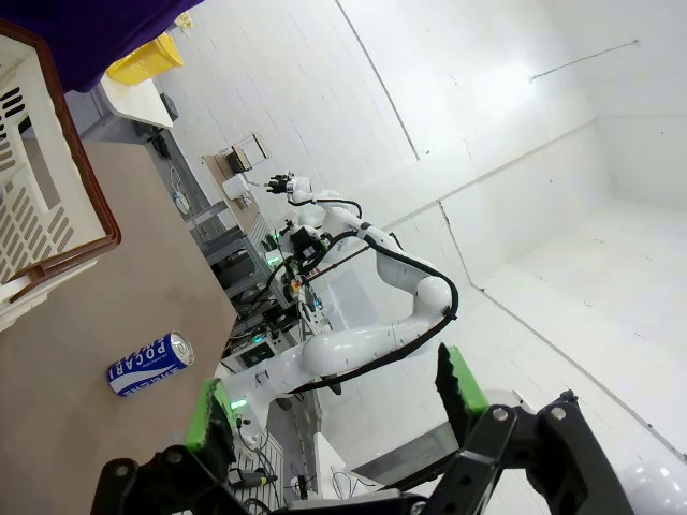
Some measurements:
Tell me the distance from the viewpoint to the spot at (61, 165).
0.29 metres.
what is distance of the can located at (150, 363) to the camera
0.47 metres.
What depth does the camera see the spot at (99, 155) at?
0.72 metres.
Which of these two is further from the camera: the spot at (467, 219), the spot at (161, 143)?
The spot at (467, 219).
From this vantage point, how far off is the spot at (627, 326)?
2.83 metres.
Give me the depth of the spot at (558, 293).
3.85 metres.
